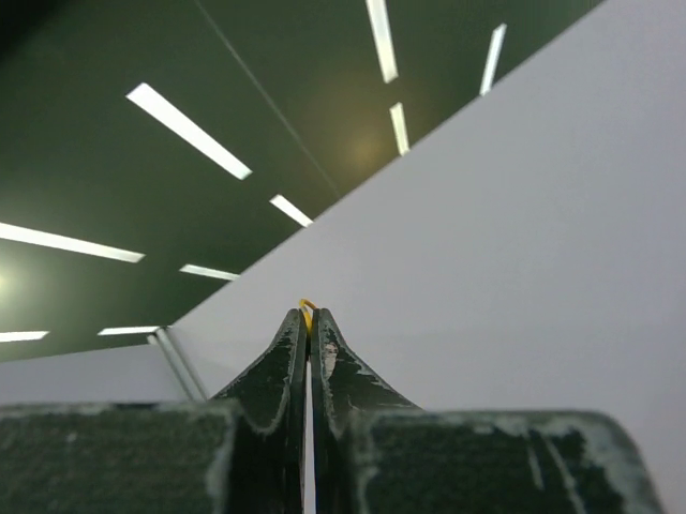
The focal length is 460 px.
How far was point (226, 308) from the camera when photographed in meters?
0.78

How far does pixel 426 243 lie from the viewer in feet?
2.37

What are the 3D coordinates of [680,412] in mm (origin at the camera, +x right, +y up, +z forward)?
(447, -208, 636)

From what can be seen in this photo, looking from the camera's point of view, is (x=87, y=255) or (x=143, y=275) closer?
(x=87, y=255)

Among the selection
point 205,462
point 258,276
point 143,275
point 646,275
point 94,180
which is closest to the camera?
point 205,462

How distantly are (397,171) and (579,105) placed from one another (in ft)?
0.91

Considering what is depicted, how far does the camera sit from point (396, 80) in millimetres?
2208

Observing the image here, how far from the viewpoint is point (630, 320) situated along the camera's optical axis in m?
0.66

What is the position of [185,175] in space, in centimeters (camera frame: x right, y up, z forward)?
(-64.1, 33.4, 185.3)

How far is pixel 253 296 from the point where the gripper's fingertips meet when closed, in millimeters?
643

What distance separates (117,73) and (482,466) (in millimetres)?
1740

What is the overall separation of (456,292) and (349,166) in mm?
1796

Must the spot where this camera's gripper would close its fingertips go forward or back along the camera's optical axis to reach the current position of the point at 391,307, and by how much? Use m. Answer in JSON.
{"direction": "forward", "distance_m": 0.575}

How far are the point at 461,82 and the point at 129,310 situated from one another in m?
2.06

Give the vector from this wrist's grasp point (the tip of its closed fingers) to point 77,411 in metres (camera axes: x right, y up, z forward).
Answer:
(-0.009, 0.008, -0.116)

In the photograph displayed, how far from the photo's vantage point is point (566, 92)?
699mm

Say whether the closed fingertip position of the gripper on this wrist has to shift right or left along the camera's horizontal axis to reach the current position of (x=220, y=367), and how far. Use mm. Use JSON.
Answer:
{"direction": "left", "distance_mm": 199}

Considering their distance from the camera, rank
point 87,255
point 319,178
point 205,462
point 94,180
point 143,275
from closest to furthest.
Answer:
1. point 205,462
2. point 94,180
3. point 87,255
4. point 143,275
5. point 319,178

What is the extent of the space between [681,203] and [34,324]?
7.104 feet

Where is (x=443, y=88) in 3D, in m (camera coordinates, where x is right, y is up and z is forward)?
(0.521, 0.884, 2.457)

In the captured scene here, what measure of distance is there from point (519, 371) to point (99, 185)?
157.1 cm

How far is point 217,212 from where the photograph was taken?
6.809 ft

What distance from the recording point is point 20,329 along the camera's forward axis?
6.037ft

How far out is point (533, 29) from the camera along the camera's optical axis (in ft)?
8.04

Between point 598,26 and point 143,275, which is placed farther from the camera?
point 143,275

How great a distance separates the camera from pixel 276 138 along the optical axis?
2.02m

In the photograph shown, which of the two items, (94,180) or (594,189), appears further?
(94,180)
